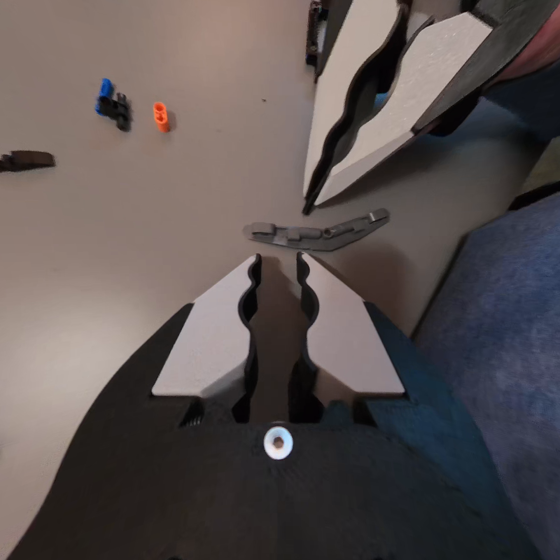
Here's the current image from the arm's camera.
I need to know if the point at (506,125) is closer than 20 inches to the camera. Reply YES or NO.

YES

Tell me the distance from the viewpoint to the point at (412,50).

Maybe 4.2 inches.

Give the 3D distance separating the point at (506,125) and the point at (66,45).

Somewhere around 14.0 inches.

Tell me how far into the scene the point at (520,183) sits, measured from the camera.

Somewhere near 8.3 inches.

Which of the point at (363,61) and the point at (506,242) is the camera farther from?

The point at (506,242), by depth.

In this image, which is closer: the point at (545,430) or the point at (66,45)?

The nearer one is the point at (545,430).

